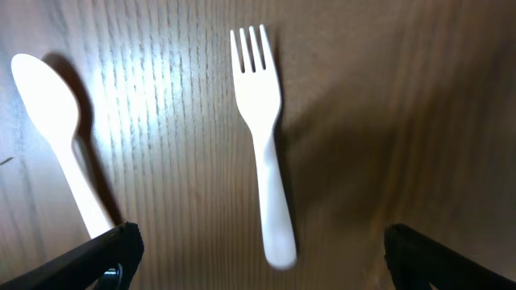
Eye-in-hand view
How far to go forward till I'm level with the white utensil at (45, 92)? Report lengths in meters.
~0.085 meters
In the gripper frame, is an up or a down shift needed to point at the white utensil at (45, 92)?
Up
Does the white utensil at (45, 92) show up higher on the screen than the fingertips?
Yes
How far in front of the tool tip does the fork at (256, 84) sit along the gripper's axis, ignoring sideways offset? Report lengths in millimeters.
~79 millimeters
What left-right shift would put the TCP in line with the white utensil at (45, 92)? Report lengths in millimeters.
Left: 130 millimeters
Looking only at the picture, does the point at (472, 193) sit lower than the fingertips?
No
